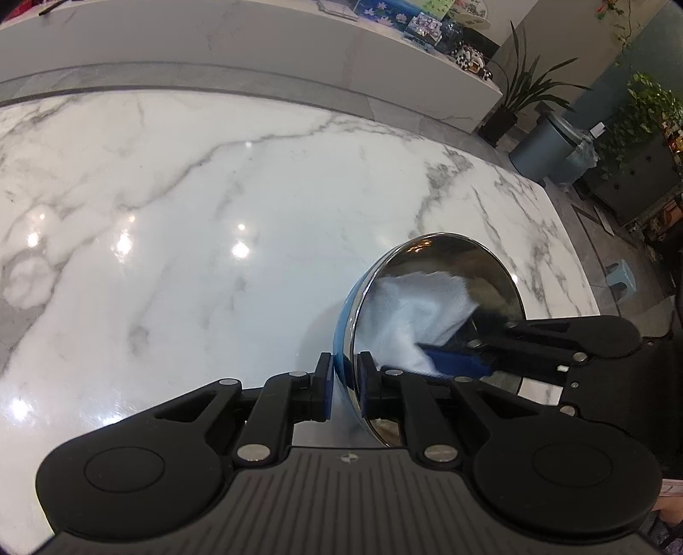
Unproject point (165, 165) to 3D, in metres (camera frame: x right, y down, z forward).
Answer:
(-0.160, -0.104, 0.233)

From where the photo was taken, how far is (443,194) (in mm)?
368

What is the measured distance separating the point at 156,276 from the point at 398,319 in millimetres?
164

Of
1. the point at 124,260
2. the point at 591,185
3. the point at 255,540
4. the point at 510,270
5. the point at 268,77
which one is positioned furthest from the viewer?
the point at 591,185

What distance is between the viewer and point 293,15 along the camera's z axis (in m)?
0.84

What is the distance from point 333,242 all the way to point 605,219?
302.9cm

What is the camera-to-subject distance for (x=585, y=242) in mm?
1605

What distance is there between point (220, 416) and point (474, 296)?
16.5 centimetres

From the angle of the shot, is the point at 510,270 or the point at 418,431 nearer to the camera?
the point at 418,431

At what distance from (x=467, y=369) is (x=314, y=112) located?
1.081 feet

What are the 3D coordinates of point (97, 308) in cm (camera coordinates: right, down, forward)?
(-16.8, 1.7, 16.5)

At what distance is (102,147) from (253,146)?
155 millimetres

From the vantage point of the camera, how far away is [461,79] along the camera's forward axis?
1.17 metres

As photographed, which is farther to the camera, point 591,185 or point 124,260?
point 591,185

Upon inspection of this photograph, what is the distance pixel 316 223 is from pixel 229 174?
90mm

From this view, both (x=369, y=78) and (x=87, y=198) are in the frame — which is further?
(x=369, y=78)

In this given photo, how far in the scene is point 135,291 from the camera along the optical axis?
182mm

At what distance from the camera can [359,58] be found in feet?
3.48

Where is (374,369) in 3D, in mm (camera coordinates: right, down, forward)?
(10, 33, 120)

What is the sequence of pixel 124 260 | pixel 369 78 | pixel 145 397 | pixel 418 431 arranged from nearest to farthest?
1. pixel 418 431
2. pixel 145 397
3. pixel 124 260
4. pixel 369 78

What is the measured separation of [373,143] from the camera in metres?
0.36

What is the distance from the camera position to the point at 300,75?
1.10 metres

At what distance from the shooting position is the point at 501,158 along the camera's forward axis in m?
1.52
